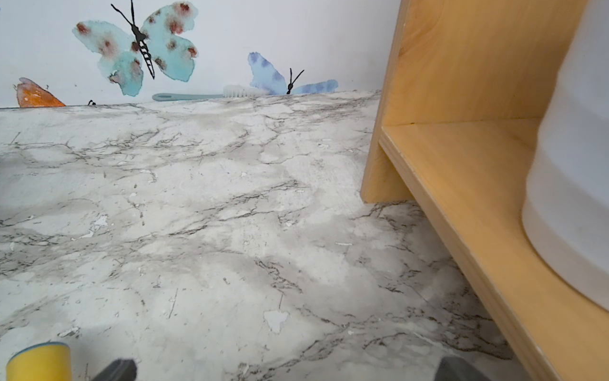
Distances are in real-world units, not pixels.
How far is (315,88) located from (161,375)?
0.404 m

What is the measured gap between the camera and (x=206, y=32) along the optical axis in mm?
408

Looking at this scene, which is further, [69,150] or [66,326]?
[69,150]

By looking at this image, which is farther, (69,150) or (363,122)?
(363,122)

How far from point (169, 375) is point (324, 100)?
1.213 ft

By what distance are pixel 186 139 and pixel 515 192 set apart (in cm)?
30.7

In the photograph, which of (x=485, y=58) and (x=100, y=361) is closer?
(x=100, y=361)

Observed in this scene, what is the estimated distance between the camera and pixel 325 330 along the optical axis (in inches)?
8.02

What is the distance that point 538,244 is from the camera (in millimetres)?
161

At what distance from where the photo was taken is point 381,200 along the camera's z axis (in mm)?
299

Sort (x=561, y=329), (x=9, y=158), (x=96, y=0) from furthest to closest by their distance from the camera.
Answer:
(x=96, y=0), (x=9, y=158), (x=561, y=329)

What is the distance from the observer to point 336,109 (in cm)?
43.9

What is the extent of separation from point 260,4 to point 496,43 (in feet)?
0.933

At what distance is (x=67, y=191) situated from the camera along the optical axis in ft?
0.903

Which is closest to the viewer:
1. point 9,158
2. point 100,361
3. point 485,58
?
point 100,361

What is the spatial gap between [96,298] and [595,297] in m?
0.267

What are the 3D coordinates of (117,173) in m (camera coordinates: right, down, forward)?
(-0.184, -0.015, 0.300)

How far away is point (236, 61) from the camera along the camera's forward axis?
43.7 cm

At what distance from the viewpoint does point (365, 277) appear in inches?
9.34

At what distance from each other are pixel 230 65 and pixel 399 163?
1.009 ft

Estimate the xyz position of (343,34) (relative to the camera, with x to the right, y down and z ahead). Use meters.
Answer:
(0.052, -0.201, 0.453)

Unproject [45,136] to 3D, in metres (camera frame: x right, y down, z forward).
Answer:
(-0.294, -0.057, 0.339)

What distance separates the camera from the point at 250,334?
196 mm
